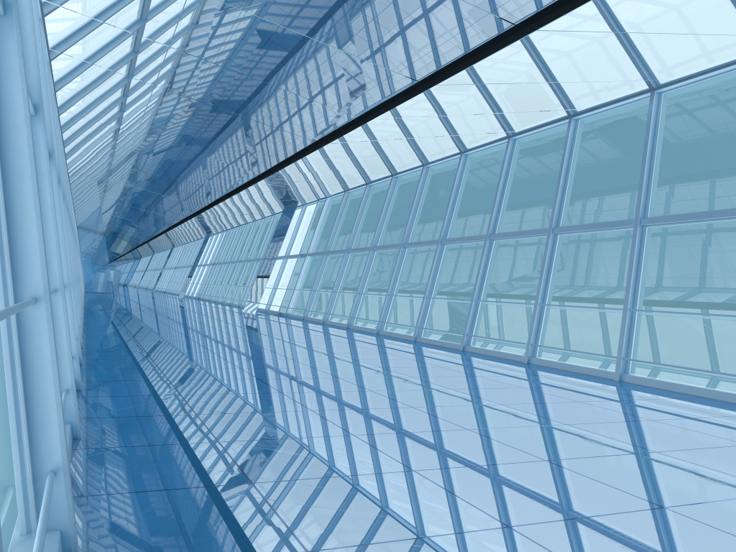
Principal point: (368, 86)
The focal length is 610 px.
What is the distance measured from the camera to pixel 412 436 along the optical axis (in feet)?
15.1

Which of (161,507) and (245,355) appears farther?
(245,355)

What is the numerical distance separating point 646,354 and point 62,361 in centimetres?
5044

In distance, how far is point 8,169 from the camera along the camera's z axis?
8.72 ft

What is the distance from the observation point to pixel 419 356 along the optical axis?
1036 cm

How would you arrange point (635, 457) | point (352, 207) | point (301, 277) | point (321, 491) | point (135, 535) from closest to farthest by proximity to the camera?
1. point (135, 535)
2. point (321, 491)
3. point (635, 457)
4. point (301, 277)
5. point (352, 207)

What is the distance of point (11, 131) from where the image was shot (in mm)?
2704

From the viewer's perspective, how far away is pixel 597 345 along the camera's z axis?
4387 centimetres

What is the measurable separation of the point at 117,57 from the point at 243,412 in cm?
596

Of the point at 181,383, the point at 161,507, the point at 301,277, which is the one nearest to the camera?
the point at 161,507

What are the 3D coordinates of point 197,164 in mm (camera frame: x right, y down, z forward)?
(-4280, 1970, 15258)

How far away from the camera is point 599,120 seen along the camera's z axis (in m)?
51.2

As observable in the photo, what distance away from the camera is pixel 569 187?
4749 cm

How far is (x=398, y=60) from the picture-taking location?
7.23 metres

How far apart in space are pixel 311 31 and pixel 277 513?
493 cm

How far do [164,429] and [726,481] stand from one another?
3.80 meters

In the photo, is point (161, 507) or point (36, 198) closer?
point (36, 198)

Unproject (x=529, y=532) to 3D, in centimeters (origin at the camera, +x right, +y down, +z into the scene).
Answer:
(75, 208, 284)

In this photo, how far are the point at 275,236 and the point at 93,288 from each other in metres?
7.11

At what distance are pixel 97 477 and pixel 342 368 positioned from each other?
5480 millimetres

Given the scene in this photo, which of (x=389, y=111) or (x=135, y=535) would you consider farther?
(x=389, y=111)

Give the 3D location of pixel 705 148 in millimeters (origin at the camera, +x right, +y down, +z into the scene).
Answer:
(29209, 5371, 52673)

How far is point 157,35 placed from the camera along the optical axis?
822 centimetres
